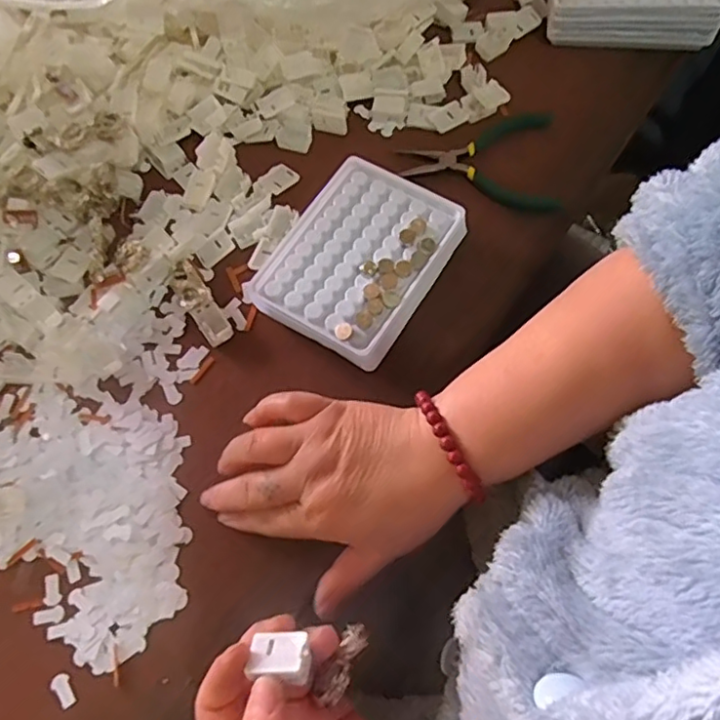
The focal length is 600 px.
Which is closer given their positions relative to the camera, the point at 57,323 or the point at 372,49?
the point at 57,323

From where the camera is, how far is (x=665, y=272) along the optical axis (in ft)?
0.946

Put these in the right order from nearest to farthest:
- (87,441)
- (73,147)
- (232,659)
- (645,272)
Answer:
(232,659)
(645,272)
(87,441)
(73,147)

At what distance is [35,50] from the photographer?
0.454 meters

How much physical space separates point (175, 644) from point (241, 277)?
0.787ft

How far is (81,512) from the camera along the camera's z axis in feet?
1.195

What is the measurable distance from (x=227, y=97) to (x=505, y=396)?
339 mm

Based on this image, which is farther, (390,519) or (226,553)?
(226,553)

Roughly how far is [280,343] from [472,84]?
0.271m

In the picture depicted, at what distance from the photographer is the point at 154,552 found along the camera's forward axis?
356mm

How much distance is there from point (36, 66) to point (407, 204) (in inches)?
11.86

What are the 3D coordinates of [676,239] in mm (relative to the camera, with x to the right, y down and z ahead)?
(151, -57, 286)

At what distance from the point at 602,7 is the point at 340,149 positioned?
0.236 meters

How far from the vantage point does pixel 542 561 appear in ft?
0.898

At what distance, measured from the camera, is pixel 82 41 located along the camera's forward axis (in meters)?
0.470

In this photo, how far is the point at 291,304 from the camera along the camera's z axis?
39.3cm

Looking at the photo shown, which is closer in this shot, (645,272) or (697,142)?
(645,272)

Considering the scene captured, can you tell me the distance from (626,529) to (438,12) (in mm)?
452

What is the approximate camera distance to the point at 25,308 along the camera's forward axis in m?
0.411

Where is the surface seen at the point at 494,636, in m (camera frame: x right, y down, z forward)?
(0.056, 0.116, 0.252)

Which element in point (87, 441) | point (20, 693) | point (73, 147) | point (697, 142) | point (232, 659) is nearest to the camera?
point (232, 659)

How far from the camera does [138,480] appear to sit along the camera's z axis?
0.373 metres

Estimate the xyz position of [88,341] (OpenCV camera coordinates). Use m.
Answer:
(-0.183, -0.012, 0.404)
